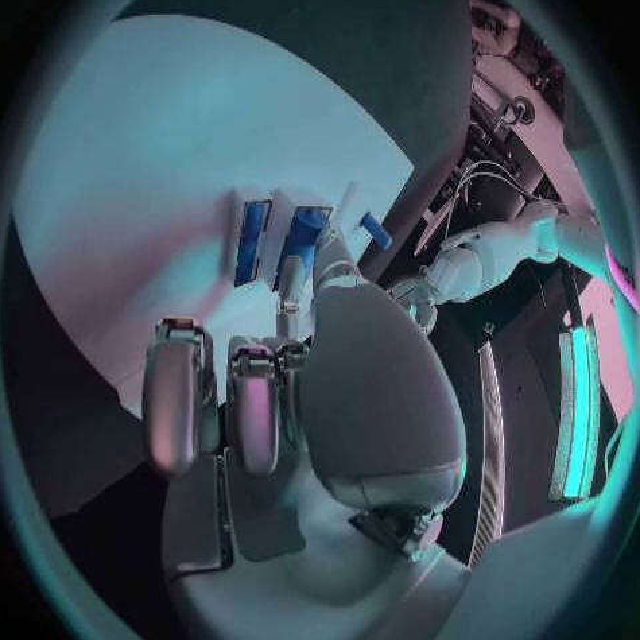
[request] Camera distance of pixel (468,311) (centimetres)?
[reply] About 210.8 centimetres
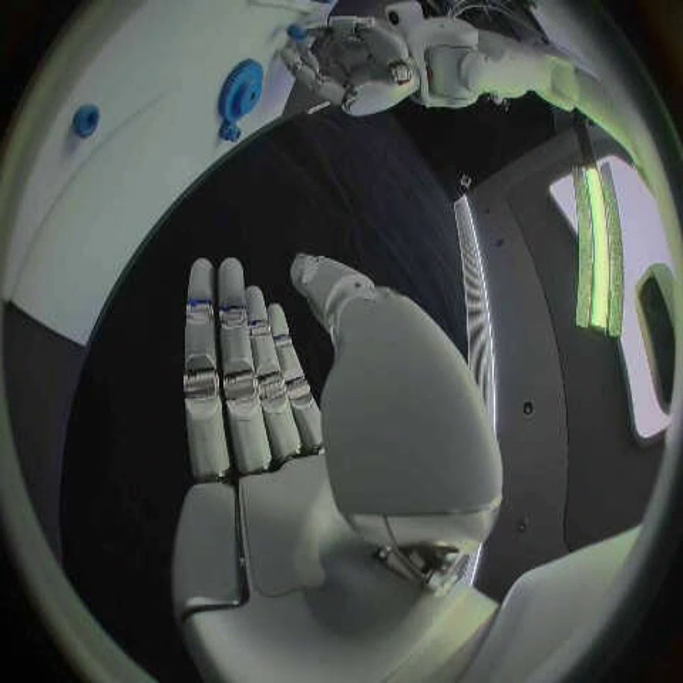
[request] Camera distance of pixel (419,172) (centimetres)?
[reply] About 160.4 centimetres
